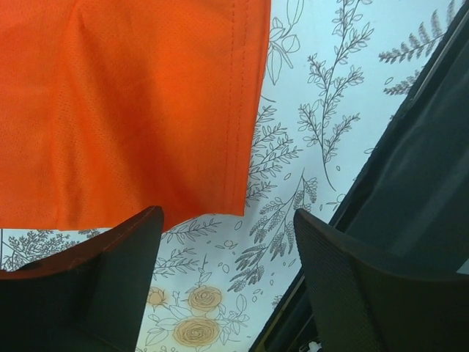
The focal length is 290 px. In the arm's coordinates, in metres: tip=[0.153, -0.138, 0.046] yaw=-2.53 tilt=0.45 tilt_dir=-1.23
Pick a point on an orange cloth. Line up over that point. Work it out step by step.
Orange cloth: at (129, 97)
Where the gripper would land: (220, 184)
Gap right in the picture ≈ -0.048 m
Gap up in the picture ≈ 0.054 m
Picture right, in the arm's axes = (cos(yaw), sin(yaw)) = (cos(-2.53), sin(-2.53)) = (-0.819, -0.574)
Picture up, in the arm's axes = (-sin(yaw), cos(yaw)) = (0.574, -0.819)
Move = gap right × picture right + gap up × picture up = -0.048 × (-0.819, -0.574) + 0.054 × (0.574, -0.819) = (0.070, -0.017) m
Goal = tip + move = (0.153, -0.138) + (0.070, -0.017) = (0.223, -0.155) m
Length of the move = √(0.070² + (-0.017)²) = 0.072 m
Already lined up (within 0.02 m)? 0.072 ≥ 0.02, so no
